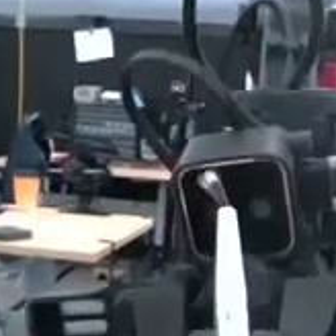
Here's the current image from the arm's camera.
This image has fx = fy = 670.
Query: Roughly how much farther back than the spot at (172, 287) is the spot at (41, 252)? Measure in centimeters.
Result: 154.5 centimeters
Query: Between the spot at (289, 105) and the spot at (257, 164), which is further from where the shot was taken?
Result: the spot at (289, 105)
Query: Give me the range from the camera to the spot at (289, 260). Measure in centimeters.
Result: 25.7 centimeters
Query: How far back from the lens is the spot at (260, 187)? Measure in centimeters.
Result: 25.2 centimeters
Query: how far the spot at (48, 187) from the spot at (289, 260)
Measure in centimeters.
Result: 235.4 centimeters
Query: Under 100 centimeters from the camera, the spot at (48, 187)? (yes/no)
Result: no
